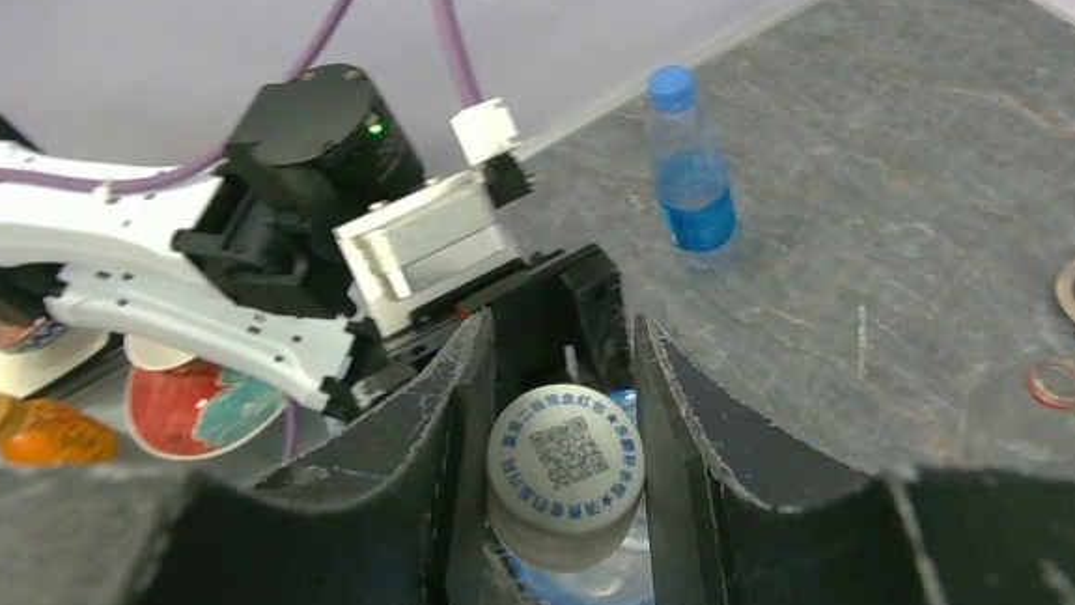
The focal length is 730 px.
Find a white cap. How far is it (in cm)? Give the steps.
Location: (566, 471)
Edges: (566, 385), (566, 570)
Apparent size = 570 - 385 = 185 px
Actual size ≈ 2.9 cm
Distance = focal length * actual size / apparent size = 730 * 2.9 / 185 = 11.4 cm
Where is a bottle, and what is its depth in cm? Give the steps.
Location: (695, 196)
Edges: (655, 174), (720, 159)
Apparent size = sqrt((720 - 655)^2 + (174 - 159)^2) = 67 px
Actual size ≈ 5.3 cm
Distance = focal length * actual size / apparent size = 730 * 5.3 / 67 = 57.7 cm
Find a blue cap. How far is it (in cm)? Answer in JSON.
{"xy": [669, 88], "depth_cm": 51.5}
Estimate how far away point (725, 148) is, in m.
0.760
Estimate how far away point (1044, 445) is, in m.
0.523
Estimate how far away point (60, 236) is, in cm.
40.1
